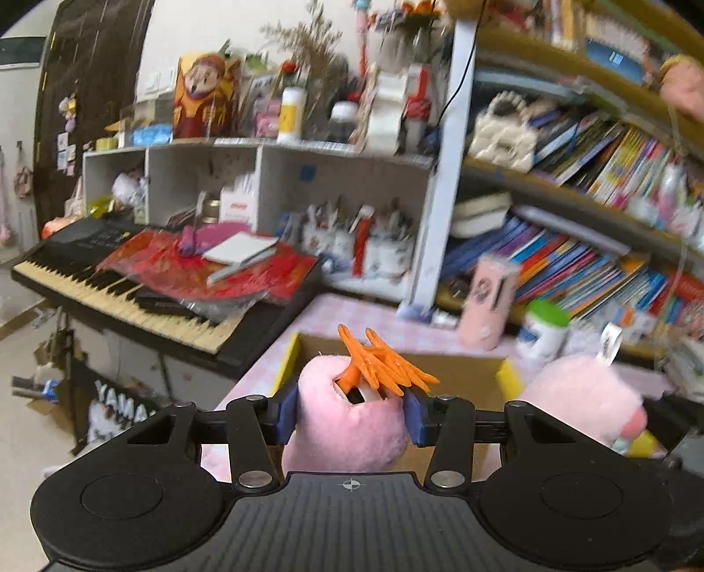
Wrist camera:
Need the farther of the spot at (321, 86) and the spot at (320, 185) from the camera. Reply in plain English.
That's the spot at (320, 185).
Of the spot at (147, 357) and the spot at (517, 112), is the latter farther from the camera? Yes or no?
no
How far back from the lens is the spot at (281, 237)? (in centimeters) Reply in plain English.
The depth is 81 centimetres.
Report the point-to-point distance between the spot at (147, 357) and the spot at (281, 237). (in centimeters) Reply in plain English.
73 centimetres
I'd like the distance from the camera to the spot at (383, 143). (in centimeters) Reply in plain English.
Maybe 51 centimetres.
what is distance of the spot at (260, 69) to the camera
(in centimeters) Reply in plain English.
75 centimetres.
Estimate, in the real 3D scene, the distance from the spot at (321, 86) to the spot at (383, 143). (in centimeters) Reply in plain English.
The distance is about 30 centimetres.
